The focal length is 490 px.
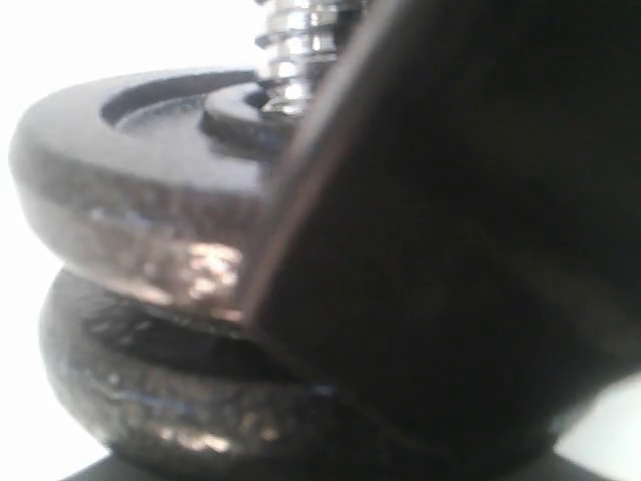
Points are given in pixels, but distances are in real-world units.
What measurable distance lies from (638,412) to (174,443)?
0.219 meters

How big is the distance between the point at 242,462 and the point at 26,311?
175 millimetres

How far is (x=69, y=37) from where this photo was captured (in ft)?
0.736

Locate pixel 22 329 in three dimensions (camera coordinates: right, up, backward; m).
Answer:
(-0.116, -0.043, -0.195)

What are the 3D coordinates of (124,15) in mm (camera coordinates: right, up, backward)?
(-88, 92, -226)

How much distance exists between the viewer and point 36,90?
0.218 metres

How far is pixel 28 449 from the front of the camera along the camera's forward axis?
0.612ft

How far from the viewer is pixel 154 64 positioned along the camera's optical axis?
0.740ft

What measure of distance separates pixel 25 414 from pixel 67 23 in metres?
0.166

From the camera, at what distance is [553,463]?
0.204 ft

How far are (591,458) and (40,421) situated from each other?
218mm

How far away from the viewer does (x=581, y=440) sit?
0.670 feet

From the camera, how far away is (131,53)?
225 millimetres

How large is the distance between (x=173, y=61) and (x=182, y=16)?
0.82 inches

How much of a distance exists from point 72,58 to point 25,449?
162 millimetres

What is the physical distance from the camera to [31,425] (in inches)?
7.42

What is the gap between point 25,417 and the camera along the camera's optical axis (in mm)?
189

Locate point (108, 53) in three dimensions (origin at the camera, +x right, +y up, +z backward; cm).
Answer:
(-9.5, 7.5, -22.5)
